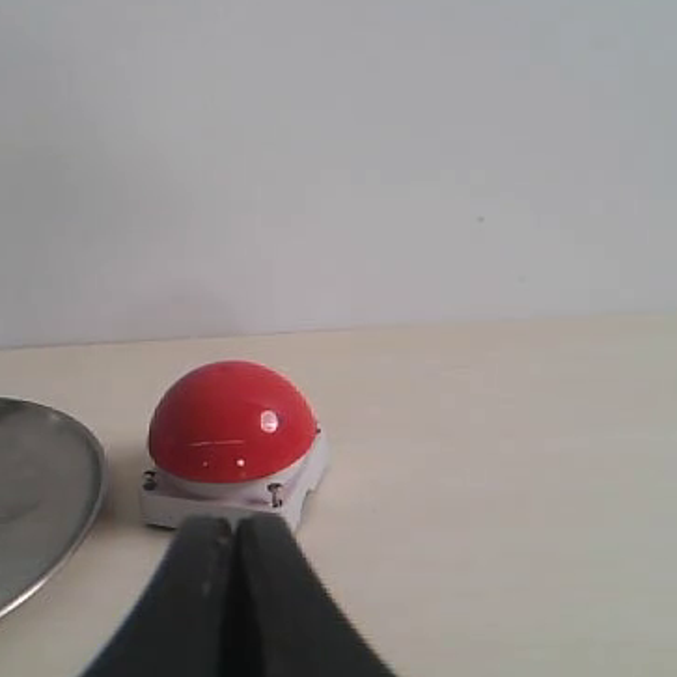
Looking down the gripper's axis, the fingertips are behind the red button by 31.8 centimeters.
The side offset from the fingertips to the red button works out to 0.6 centimeters to the right.
